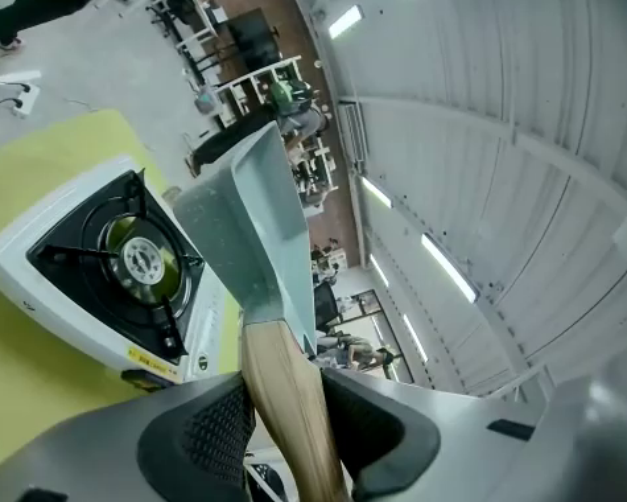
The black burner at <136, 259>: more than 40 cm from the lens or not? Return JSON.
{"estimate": false}

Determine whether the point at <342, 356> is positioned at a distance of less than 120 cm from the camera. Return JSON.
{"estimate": false}

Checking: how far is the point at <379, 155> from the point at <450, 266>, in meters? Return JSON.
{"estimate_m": 2.708}

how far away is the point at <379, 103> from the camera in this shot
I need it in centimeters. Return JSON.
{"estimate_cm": 278.9}

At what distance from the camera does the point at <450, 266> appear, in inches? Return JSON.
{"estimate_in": 92.7}

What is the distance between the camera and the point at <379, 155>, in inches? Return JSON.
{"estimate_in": 156.5}

